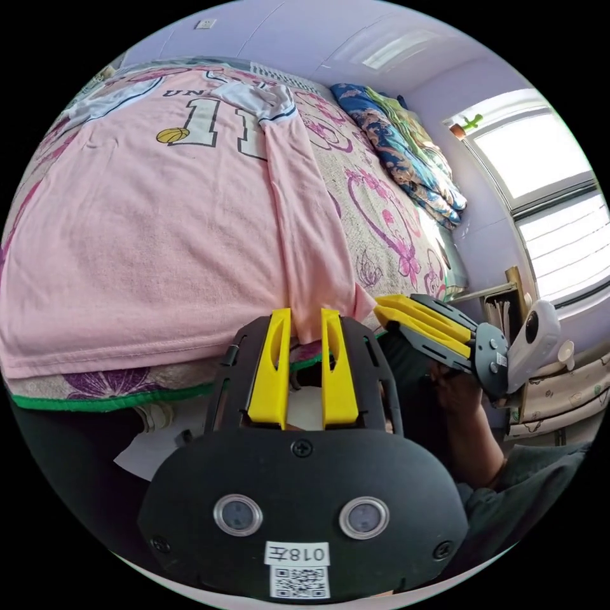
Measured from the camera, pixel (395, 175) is 56.0 cm away.
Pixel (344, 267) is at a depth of 23.2 cm.
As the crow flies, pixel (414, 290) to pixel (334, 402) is 43.9 cm.
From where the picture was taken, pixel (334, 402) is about 6.6 cm away.
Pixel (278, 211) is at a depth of 20.5 cm.
